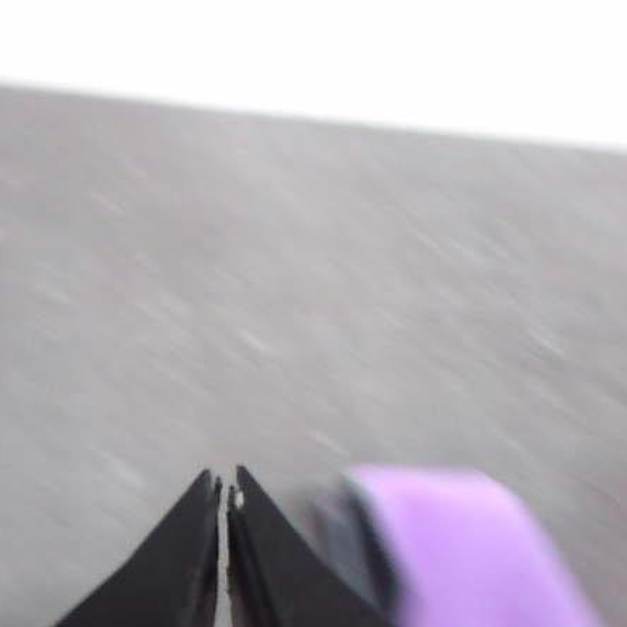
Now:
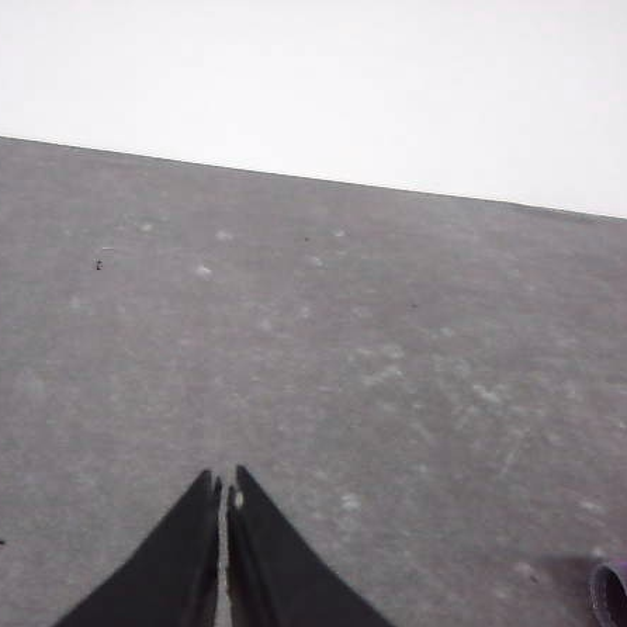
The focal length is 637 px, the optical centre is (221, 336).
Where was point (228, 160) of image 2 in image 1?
[12, 78]
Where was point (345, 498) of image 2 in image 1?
[115, 468]
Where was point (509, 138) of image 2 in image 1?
[294, 55]
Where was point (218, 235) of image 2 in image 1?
[1, 179]
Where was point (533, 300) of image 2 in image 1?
[305, 231]
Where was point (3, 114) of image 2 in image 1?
out of view
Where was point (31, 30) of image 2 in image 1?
out of view
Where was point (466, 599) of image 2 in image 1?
hidden
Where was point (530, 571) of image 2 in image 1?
hidden
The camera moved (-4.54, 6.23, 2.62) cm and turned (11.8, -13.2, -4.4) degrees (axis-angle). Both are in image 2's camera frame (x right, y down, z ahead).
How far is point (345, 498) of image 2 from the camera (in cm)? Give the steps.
Match in image 1: (115, 468)
Lens distortion: small
Without the rotation = (115, 468) rotated by (-11.8, 13.2, 4.4) degrees = (246, 607)
Disparity in y = 607 - 498 = 109 px
Pixels from centre = 607 - 336 = 271 px
Depth = (focal length * move down - pixels from centre * move ahead) / disparity = (637 * 6.23 - 271 * 2.62) / 109 = (3968.51 - 710.02) / 109 = 3258.49 / 109 = 29.9 cm
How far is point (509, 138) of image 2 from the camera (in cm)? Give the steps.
Match in image 1: (294, 55)
Lens distortion: small
Without the rotation = (294, 55) rotated by (-11.8, 13.2, 4.4) degrees = (456, 202)
Disparity in y = 202 - 138 = 64 px
Pixels from centre = 202 - 336 = -134 px
Depth = (focal length * move down - pixels from centre * move ahead) / disparity = (637 * 6.23 - (-134) * 2.62) / 64 = (3968.51 - (-351.08)) / 64 = 4319.59 / 64 = 67.5 cm
